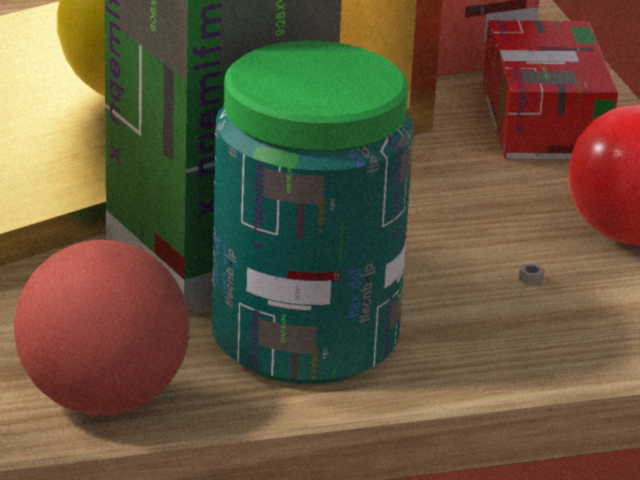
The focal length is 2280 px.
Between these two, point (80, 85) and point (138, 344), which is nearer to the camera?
point (138, 344)

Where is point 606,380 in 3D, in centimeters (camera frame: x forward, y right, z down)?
(91.1, 11.5, 5.6)

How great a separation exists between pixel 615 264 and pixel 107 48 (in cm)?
24.0

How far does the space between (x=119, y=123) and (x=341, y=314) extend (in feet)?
0.457

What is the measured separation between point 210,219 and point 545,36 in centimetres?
25.6

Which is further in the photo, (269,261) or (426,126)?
(426,126)

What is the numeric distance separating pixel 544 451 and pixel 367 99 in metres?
0.164

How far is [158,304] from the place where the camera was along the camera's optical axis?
2.771 feet

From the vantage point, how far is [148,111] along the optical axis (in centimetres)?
92.4

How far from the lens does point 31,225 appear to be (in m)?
0.970

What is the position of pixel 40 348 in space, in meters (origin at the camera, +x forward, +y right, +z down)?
(0.842, -0.103, 0.040)

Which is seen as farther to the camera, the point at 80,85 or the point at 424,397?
the point at 80,85

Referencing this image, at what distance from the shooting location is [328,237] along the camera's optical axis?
860 mm

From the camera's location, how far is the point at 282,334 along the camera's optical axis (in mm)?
882

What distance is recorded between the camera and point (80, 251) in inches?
33.54

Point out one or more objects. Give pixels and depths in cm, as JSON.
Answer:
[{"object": "box", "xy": [544, 85], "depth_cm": 106.2}, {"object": "nut", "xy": [531, 274], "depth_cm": 97.1}]

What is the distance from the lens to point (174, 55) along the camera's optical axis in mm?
893

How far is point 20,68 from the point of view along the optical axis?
110.2cm
